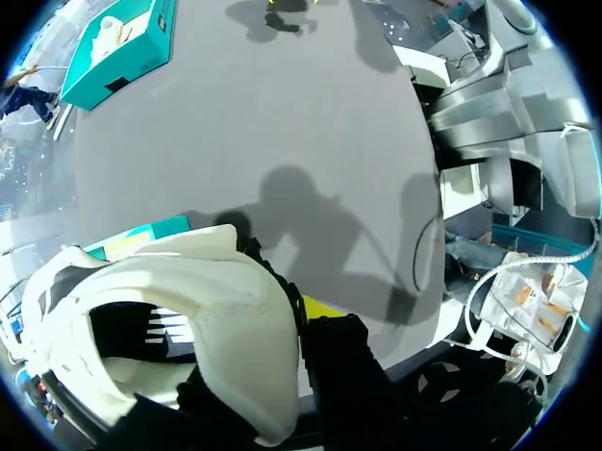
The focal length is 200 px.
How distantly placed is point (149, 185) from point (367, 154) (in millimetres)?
479

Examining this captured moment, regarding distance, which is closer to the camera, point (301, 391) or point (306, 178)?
point (306, 178)

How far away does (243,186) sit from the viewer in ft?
1.241

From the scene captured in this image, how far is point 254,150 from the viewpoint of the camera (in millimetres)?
371

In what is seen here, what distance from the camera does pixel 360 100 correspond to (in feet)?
1.272

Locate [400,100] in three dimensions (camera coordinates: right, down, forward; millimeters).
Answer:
(257, -317, 402)

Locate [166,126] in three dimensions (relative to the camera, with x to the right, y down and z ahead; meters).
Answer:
(-0.286, -0.212, 0.329)

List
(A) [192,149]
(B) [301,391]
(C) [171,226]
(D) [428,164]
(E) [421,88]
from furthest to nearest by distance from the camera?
1. (E) [421,88]
2. (B) [301,391]
3. (D) [428,164]
4. (A) [192,149]
5. (C) [171,226]

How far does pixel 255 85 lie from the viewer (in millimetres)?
348

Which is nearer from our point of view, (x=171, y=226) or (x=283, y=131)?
(x=171, y=226)

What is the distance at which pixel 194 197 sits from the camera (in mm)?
365

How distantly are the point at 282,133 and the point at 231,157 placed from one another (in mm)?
111

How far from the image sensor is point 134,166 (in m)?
0.327

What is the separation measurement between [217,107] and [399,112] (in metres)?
0.423

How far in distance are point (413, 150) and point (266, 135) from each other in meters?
0.353

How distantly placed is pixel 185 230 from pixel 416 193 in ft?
1.727

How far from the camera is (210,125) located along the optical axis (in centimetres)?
34.7

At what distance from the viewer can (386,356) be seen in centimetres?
51.6

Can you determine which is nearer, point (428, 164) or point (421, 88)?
point (428, 164)

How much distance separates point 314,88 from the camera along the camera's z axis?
369 millimetres

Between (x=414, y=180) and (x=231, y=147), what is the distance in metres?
0.426

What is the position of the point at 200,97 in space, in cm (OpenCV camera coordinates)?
(-21.2, -27.3, 33.2)

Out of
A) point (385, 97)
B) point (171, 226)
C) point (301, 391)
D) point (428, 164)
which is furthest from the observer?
point (301, 391)
